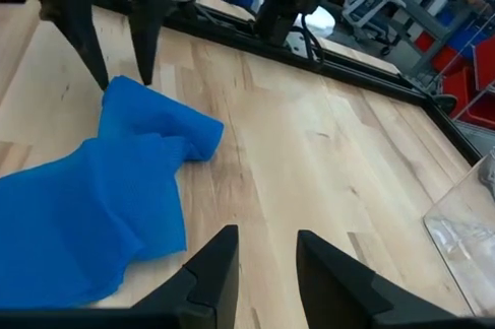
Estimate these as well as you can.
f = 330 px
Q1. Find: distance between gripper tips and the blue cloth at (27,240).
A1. 165 millimeters

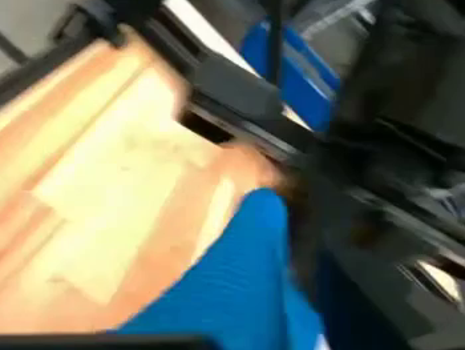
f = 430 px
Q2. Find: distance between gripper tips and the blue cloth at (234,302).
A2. 44 millimeters

